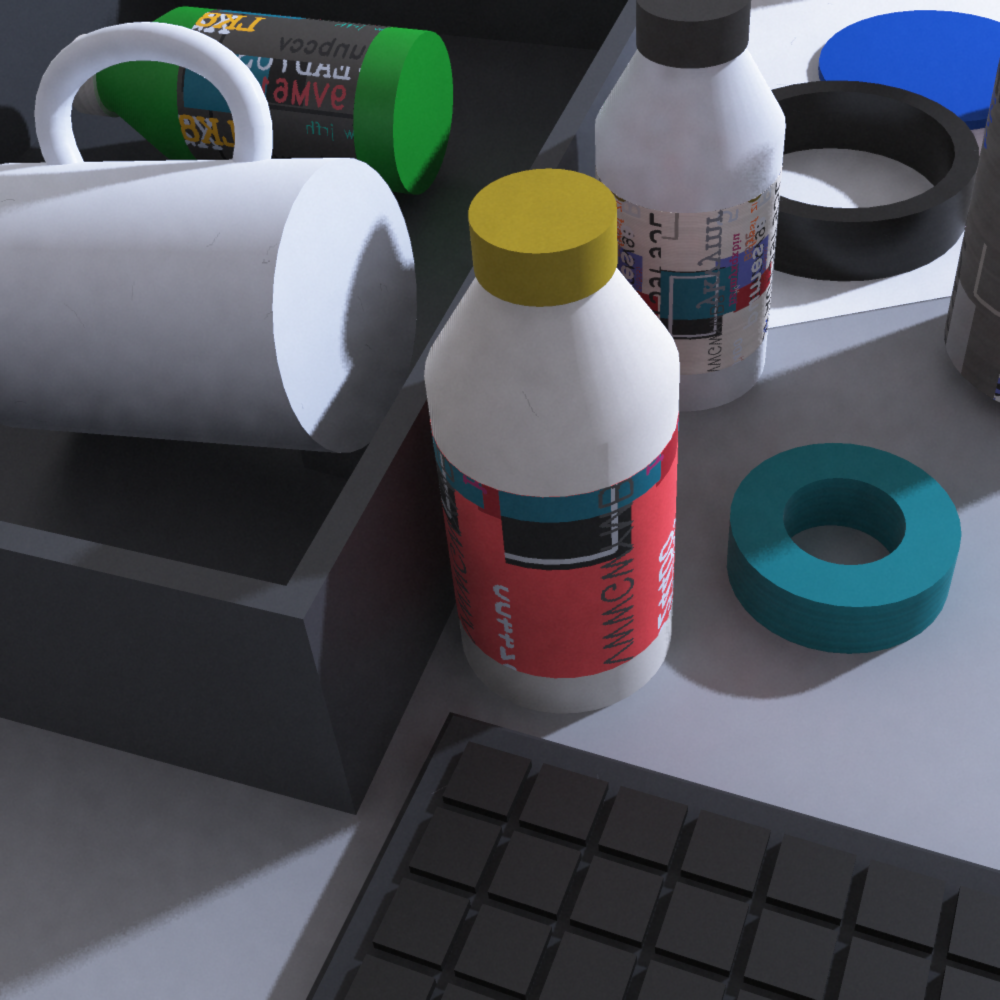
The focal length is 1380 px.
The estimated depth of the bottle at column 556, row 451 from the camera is 0.287 m.
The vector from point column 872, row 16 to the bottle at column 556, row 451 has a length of 0.398 m.
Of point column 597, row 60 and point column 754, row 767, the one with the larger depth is point column 597, row 60.
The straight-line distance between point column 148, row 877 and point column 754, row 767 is 0.148 m.
